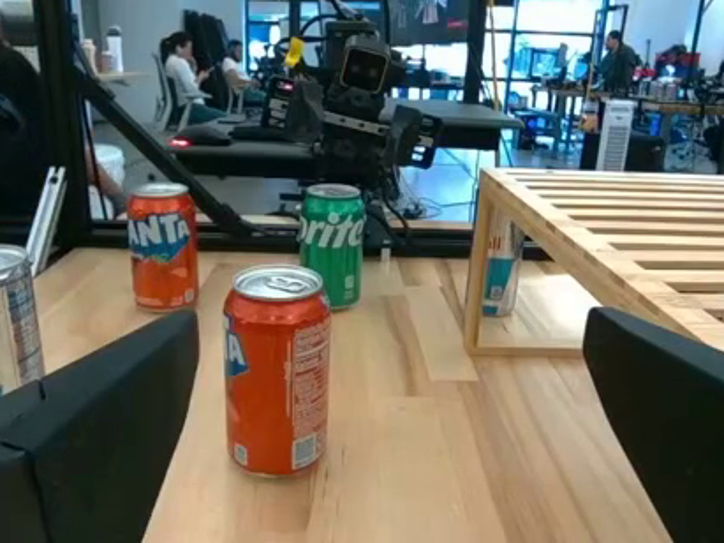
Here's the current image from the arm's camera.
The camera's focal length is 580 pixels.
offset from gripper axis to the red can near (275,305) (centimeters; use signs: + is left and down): 5.0, 9.5
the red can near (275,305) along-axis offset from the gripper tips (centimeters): 19.1
